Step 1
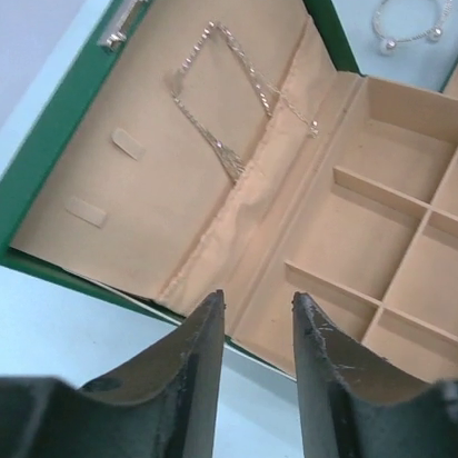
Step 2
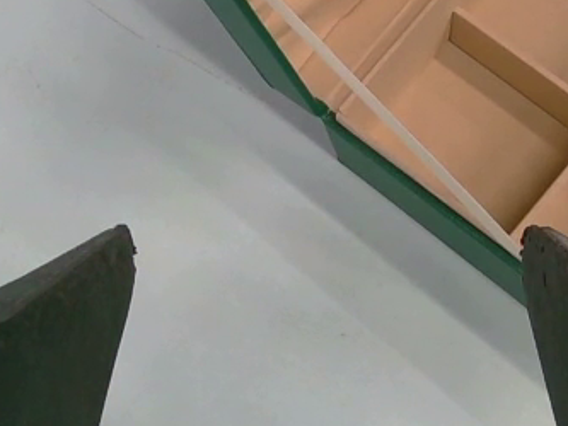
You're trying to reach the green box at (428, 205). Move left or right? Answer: Right.
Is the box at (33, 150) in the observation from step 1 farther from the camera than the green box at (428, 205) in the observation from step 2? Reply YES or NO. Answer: NO.
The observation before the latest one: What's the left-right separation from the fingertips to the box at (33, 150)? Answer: Left by 9.7 centimeters.
